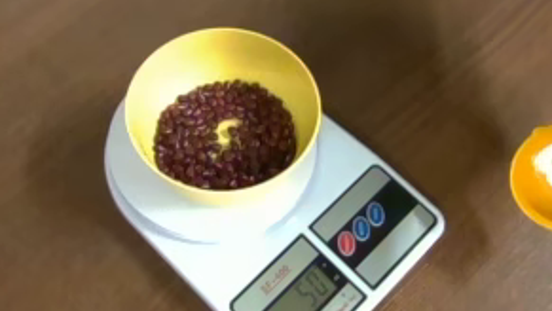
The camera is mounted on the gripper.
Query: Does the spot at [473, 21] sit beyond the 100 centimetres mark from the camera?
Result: No
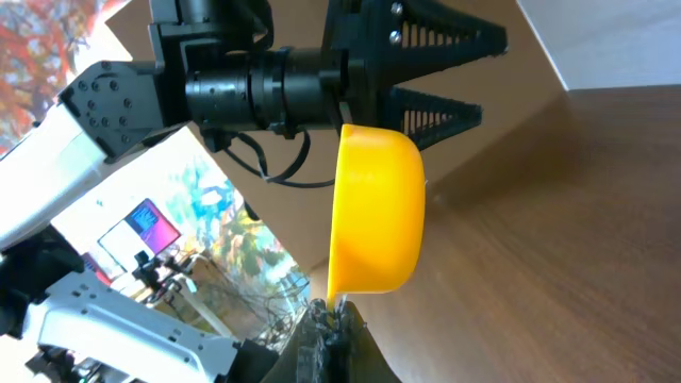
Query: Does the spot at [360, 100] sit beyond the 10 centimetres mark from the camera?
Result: Yes
